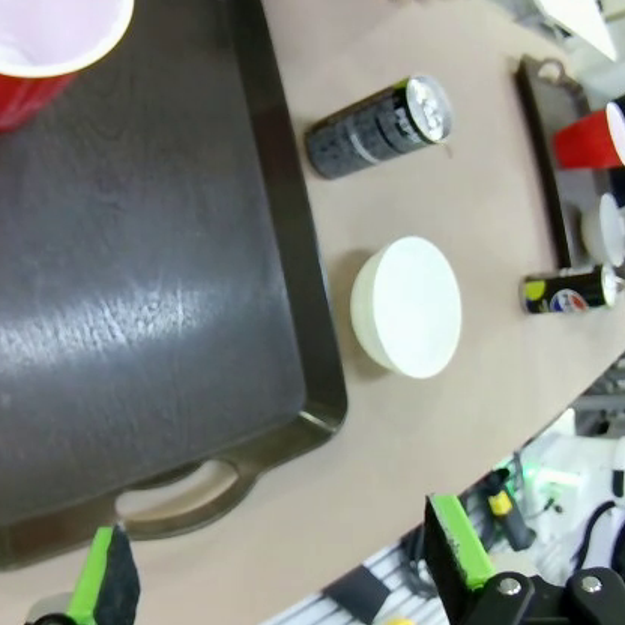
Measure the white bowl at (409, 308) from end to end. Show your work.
Physical span ≈ 11.1 cm
Endpoints: (406, 236), (406, 376)
Apparent span = 376 − 236 = 140 px
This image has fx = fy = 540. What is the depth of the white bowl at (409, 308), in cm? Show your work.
Distance from the camera = focal length × physical span ÷ apparent span = 540 × 11.1 ÷ 140 = 42.8 cm
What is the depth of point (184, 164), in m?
0.362
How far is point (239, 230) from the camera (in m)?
0.384
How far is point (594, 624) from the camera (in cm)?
6.9
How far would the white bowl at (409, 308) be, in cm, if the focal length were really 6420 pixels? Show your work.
Distance from the camera = focal length × physical span ÷ apparent span = 6420 × 11.1 ÷ 140 = 509.0 cm
